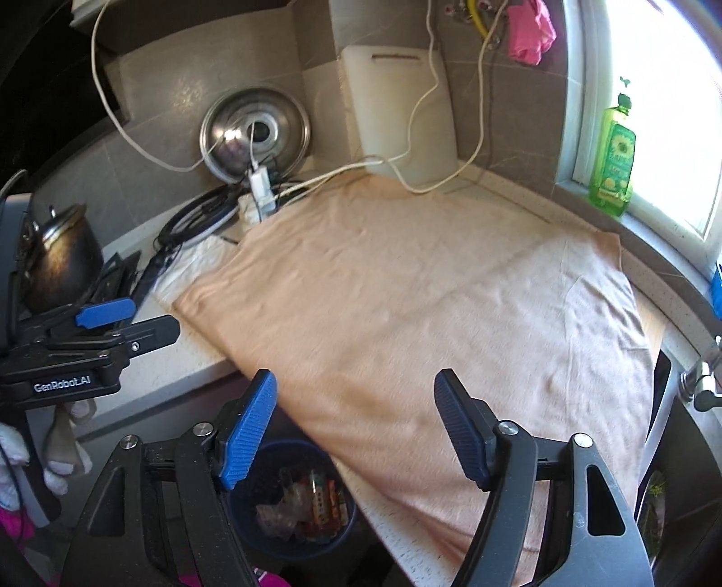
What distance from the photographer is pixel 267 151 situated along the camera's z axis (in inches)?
24.43

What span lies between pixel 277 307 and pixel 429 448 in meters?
0.241

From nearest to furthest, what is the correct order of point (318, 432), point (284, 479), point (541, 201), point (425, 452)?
point (425, 452)
point (318, 432)
point (541, 201)
point (284, 479)

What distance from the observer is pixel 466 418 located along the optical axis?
0.256 ft

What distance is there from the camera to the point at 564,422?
7.07 inches

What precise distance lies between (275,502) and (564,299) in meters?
0.695

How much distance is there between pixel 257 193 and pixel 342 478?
495 millimetres

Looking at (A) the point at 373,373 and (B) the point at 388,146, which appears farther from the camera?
(B) the point at 388,146

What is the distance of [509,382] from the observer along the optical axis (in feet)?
0.725

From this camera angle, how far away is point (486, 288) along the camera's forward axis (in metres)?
0.319

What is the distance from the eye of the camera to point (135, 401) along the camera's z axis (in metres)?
0.271

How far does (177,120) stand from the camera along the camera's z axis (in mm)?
491

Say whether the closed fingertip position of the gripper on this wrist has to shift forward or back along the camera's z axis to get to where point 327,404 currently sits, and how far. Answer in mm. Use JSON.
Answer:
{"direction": "forward", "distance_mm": 113}

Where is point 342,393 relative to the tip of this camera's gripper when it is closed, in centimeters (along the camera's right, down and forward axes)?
(-1.4, 5.0, 11.6)

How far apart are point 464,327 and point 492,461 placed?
0.752ft

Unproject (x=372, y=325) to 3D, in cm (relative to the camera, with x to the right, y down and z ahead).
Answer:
(1.9, 2.9, 30.6)

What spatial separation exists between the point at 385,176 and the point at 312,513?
73.5cm

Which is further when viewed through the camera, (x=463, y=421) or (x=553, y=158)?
(x=553, y=158)

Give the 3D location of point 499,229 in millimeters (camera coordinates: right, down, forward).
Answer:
(252, -124, 429)

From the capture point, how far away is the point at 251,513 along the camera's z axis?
415mm

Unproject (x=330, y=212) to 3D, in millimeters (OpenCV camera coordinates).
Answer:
(-48, -166, 508)

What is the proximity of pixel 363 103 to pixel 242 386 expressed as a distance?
1.890ft

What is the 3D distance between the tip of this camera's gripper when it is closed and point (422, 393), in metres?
0.122

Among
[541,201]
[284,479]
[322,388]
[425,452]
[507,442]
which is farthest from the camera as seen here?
[284,479]

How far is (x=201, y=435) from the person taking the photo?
0.068 metres

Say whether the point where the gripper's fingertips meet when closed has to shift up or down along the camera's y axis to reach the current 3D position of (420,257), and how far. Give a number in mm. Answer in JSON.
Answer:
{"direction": "up", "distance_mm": 97}

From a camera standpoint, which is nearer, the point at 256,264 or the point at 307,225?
the point at 256,264
